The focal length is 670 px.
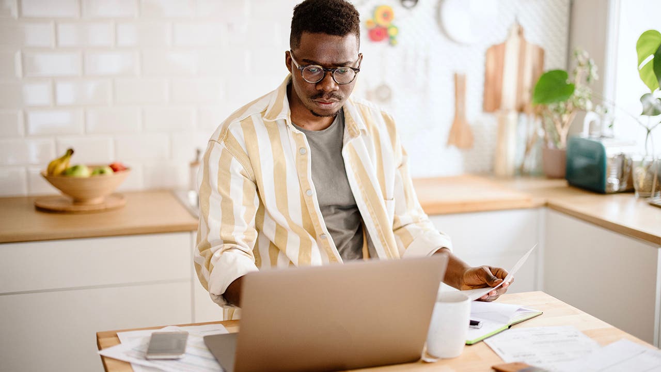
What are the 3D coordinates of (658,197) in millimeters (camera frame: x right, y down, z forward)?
(1286, 44, 2629)

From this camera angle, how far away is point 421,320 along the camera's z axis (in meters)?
1.17

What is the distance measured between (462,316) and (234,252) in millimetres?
557

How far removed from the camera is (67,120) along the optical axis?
270cm

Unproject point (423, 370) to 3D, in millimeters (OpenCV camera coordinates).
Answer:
(166, 331, 1200)

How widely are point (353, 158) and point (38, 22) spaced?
154 cm

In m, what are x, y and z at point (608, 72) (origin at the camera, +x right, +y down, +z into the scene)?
(1.26, -0.51, 3.04)

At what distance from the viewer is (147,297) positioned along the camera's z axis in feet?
7.60

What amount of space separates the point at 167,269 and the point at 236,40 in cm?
106

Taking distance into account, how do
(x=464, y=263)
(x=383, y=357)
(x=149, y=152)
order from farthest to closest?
(x=149, y=152) → (x=464, y=263) → (x=383, y=357)

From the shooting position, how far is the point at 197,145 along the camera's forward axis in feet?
9.39

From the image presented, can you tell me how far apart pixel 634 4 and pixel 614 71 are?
0.96 ft

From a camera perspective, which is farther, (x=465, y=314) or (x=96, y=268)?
(x=96, y=268)

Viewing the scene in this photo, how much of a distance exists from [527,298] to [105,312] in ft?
4.66

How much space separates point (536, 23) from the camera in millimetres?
3180

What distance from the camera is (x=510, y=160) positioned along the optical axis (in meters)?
3.13

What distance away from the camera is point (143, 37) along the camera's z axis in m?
2.73

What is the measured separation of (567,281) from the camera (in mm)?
2594

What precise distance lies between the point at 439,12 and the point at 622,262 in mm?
1385

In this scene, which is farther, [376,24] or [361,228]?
[376,24]

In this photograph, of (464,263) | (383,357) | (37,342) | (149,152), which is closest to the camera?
(383,357)

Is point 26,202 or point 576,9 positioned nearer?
point 26,202

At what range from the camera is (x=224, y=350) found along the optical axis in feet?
4.18
